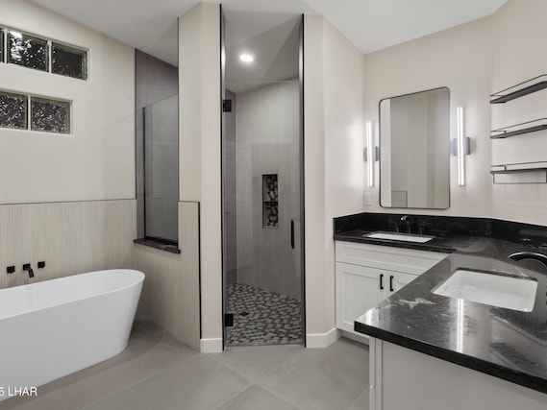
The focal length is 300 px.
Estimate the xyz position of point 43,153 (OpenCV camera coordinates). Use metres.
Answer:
(-1.95, -0.44, 2.59)

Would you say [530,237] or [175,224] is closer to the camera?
[530,237]

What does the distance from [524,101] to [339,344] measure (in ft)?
7.64

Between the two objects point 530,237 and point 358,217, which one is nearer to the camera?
point 530,237

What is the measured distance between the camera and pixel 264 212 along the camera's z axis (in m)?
2.80

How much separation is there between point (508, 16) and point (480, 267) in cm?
199

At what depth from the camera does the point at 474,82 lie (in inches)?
101

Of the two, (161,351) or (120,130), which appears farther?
(120,130)

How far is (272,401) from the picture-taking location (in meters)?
1.90

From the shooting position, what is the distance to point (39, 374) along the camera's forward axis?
80.8 inches

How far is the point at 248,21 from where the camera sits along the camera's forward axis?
2571 millimetres

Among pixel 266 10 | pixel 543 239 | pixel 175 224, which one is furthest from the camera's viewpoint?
pixel 175 224

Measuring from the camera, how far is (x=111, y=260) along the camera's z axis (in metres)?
3.06

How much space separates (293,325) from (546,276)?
1966mm

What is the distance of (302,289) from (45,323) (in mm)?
1854

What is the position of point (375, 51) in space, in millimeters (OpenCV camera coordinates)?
(1051, -1586, 3097)

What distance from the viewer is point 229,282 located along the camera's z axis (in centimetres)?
268

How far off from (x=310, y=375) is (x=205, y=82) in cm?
240

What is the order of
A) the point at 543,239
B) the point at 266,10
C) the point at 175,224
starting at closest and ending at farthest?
the point at 543,239 → the point at 266,10 → the point at 175,224

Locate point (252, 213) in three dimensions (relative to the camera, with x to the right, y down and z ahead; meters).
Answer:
(-0.19, 0.08, 2.80)

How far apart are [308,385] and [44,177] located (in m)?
2.70

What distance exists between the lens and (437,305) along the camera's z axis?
3.52ft

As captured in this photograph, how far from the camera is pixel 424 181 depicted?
2837mm
